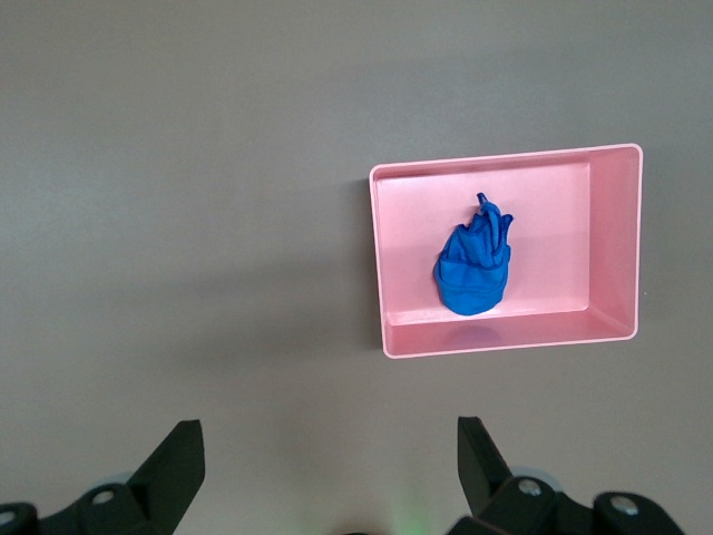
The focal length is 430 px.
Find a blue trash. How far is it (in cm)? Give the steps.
Position in the image: (471, 266)
Edges: (451, 310), (505, 215)
Size in the image = sqrt((505 - 451)^2 + (310 - 215)^2) = 109 px
Real size: about 15.3 cm
Depth = focal length * real size / size in the image = 430 * 15.3 / 109 = 60.4 cm
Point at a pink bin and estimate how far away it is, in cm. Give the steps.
Position in the image: (573, 201)
Edges: (377, 262), (638, 240)
Size in the image = sqrt((638 - 377)^2 + (262 - 240)^2) = 262 px
Real size: about 33.1 cm
Depth = focal length * real size / size in the image = 430 * 33.1 / 262 = 54.3 cm
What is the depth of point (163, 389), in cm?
66.4
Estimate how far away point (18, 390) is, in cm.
66.7
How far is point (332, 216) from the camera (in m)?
0.610
